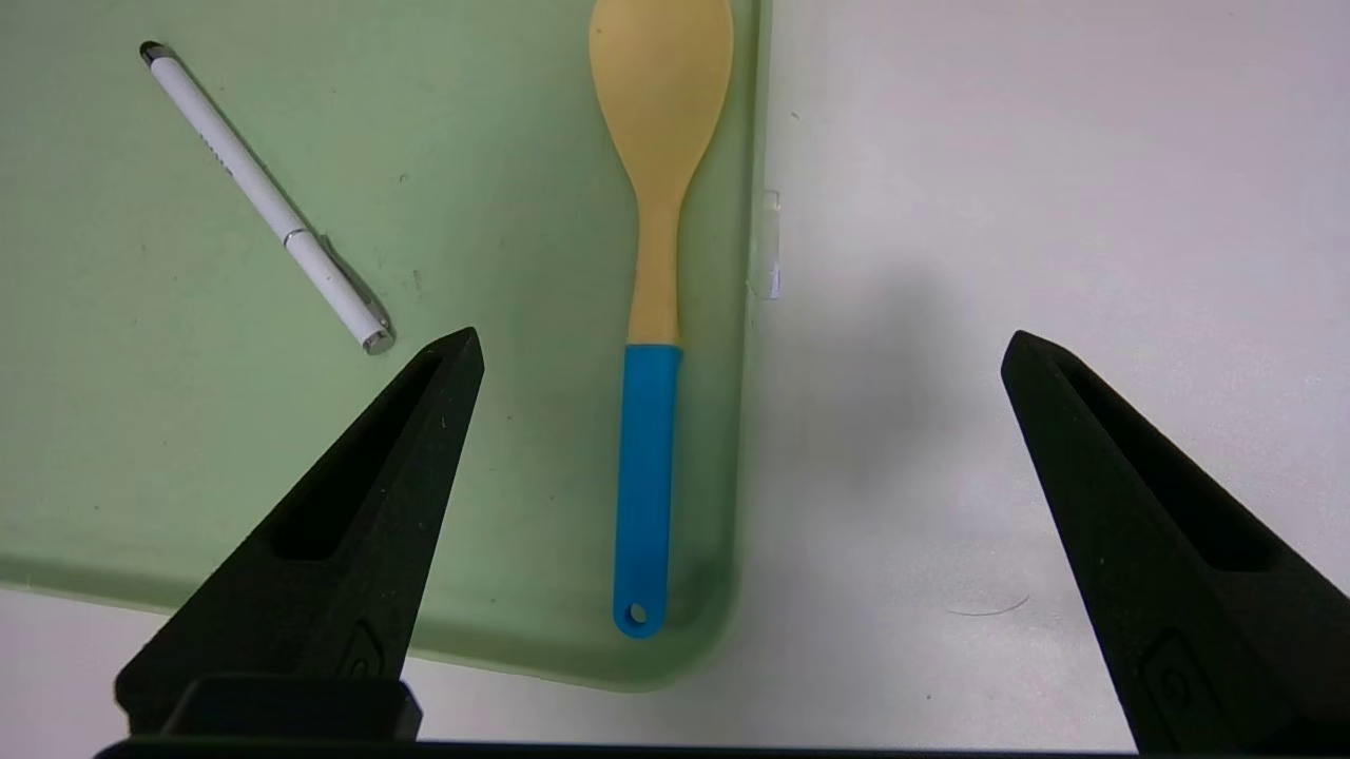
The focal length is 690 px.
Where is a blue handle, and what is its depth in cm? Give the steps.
Location: (649, 359)
Opposite edges: (637, 637), (654, 344)
Span in pixels = √((654 - 637)² + (637 - 344)²) = 293 px
True span ≈ 7.8 cm
Distance = focal length × true span / span in pixels = 690 × 7.8 / 293 = 18.4 cm
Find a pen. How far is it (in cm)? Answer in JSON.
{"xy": [372, 333], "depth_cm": 21.0}
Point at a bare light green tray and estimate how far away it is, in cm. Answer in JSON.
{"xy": [190, 377], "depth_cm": 23.5}
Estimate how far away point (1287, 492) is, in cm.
16.5
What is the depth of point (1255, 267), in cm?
16.8
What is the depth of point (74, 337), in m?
0.247
